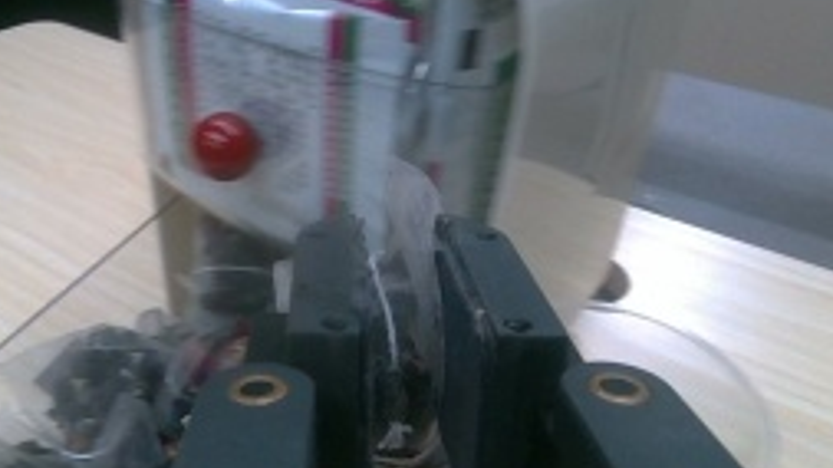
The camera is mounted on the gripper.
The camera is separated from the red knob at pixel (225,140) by 7 inches.
